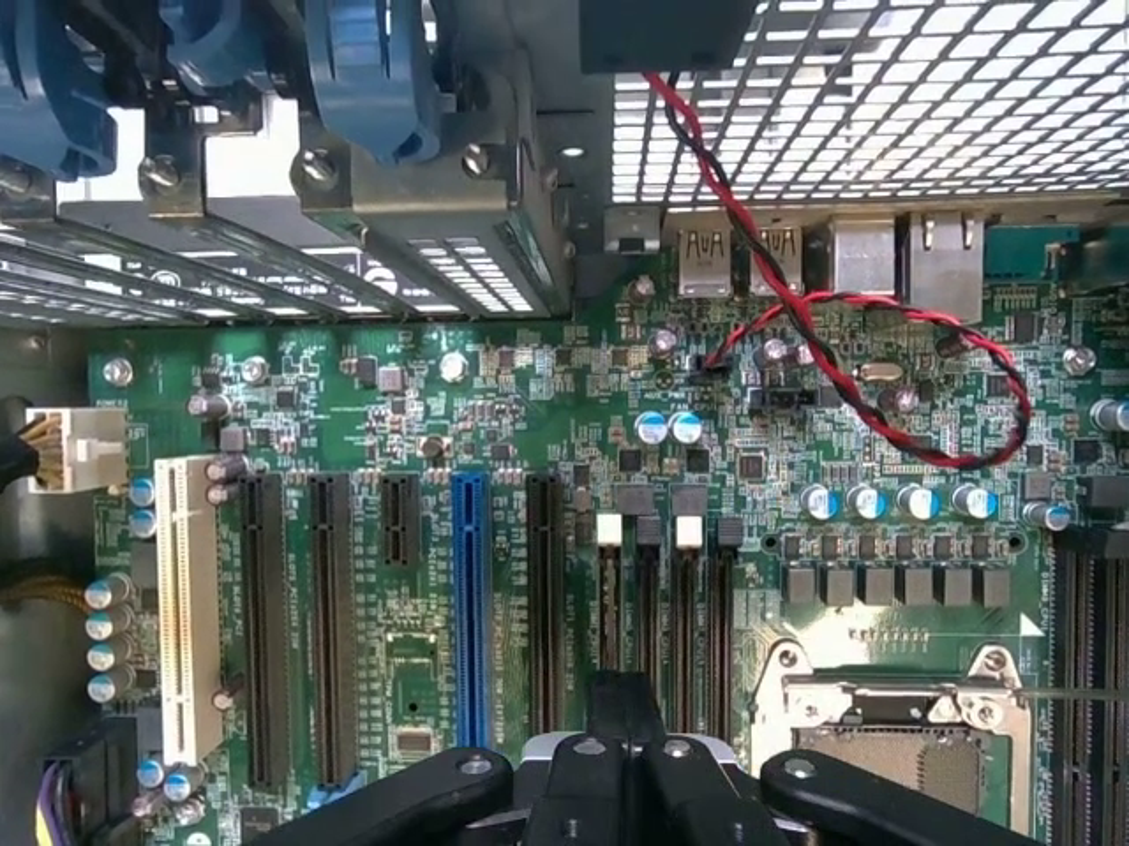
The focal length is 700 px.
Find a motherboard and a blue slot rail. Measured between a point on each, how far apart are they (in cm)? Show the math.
Motherboard: pixel (429, 524), depth ≈ 20.1 cm
Blue slot rail: pixel (468, 485), depth ≈ 19.1 cm
Gap in the image plane ≈ 1.7 cm
Depth gap = 20.1 − 19.1 = 1.0 cm
Distance = √(gap in the image plane² + depth gap²) = √(1.7² + 1.0²) = 2.0 cm
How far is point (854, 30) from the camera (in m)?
0.083
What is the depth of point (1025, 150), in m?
0.125
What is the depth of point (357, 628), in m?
0.203
